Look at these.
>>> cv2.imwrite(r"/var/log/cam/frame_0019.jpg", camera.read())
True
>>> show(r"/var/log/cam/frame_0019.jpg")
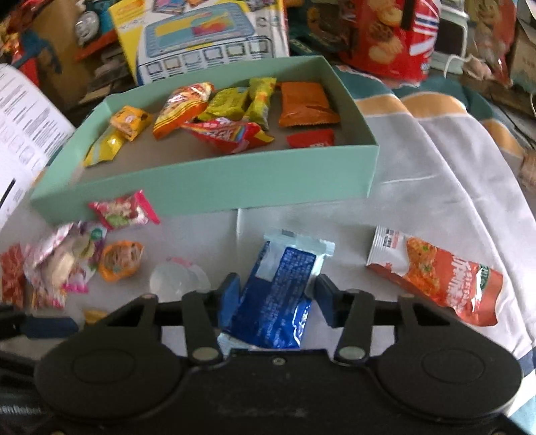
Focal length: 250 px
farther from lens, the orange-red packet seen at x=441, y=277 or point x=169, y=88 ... Point x=169, y=88.
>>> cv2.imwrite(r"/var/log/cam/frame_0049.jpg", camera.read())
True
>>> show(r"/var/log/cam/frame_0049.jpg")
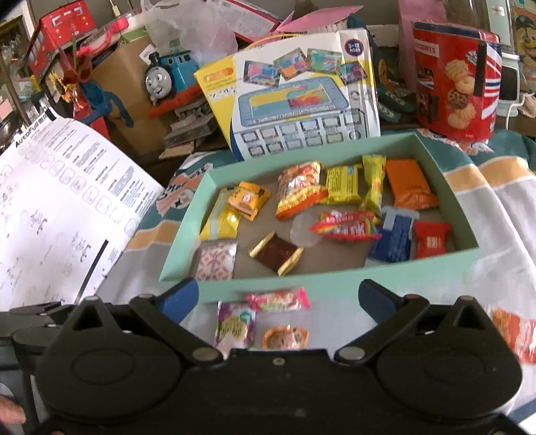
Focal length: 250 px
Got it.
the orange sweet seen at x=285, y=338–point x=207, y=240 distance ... 22.3 cm.
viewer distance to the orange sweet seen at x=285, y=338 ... 24.2 cm.
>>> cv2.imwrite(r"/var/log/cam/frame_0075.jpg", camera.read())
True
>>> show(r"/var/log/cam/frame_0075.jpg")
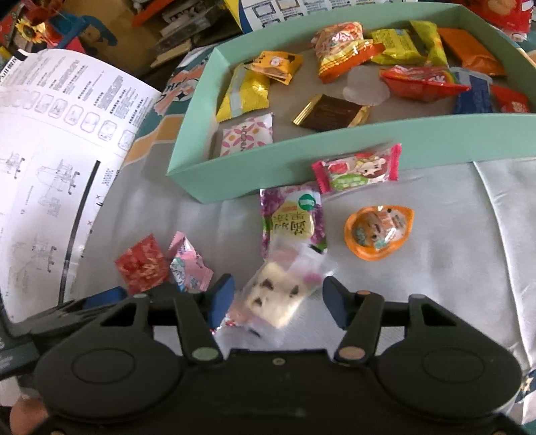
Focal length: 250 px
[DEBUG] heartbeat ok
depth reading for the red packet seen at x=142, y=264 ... 21.7 cm.
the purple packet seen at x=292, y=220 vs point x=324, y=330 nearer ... Point x=324, y=330.
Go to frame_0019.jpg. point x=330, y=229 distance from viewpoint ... 19.8 cm.
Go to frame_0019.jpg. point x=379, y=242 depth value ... 17.4 cm.
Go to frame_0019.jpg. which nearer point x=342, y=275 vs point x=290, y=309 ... Point x=290, y=309.
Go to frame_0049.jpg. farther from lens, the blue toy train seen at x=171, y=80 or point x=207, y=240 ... The blue toy train seen at x=171, y=80.
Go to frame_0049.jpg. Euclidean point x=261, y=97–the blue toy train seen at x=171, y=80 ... 34.1 cm.
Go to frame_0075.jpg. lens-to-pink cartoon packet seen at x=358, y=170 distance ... 16.8 cm.
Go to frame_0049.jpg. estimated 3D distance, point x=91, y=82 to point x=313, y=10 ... 79.3 cm.
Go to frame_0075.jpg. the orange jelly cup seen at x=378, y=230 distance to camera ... 16.0 cm.
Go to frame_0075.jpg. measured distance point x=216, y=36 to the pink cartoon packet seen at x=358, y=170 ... 52.0 cm.
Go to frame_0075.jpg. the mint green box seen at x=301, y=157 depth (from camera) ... 17.8 cm.
